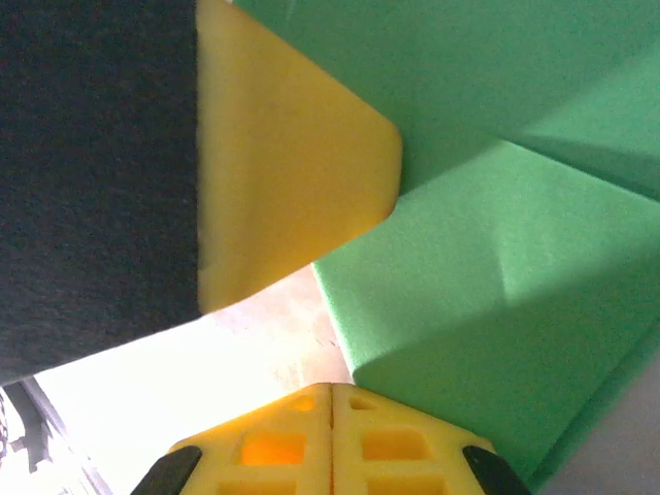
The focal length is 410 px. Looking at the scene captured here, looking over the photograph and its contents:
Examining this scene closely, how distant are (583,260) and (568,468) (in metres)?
0.037

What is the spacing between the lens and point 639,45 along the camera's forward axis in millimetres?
51

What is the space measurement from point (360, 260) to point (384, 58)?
3.8 centimetres

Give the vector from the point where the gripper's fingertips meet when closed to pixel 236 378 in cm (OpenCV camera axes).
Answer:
(-2.9, 0.3, 2.9)

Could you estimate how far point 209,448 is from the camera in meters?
0.064

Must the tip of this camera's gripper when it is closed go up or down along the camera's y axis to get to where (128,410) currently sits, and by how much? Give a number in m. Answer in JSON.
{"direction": "down", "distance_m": 0.037}

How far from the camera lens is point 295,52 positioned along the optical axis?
47 mm

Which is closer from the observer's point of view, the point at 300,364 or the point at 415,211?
the point at 415,211

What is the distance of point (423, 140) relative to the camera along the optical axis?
7.1cm

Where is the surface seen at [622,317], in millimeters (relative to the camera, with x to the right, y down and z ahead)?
(42, 9, 58)

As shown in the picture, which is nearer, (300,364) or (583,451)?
(583,451)

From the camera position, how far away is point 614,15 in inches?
2.04

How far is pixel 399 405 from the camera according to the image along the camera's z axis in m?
0.078

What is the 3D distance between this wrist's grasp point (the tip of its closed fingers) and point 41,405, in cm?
28.0

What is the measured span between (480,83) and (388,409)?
5.9cm

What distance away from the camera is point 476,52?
62mm

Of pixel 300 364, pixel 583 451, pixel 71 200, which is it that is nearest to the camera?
pixel 71 200

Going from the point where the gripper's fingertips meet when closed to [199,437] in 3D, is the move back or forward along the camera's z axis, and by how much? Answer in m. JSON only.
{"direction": "back", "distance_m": 0.026}

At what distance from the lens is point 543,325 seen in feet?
0.212

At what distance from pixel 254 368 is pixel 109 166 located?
8.5 centimetres

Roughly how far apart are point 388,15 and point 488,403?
0.233 feet

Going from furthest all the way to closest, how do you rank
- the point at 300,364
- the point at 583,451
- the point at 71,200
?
the point at 300,364, the point at 583,451, the point at 71,200

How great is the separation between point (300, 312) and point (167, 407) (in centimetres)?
9.2

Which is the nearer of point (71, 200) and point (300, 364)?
point (71, 200)

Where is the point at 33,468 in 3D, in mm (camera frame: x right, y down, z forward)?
(-231, 168, 312)

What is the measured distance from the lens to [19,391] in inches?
11.47

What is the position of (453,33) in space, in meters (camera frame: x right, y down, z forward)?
(0.020, -0.035, 0.064)
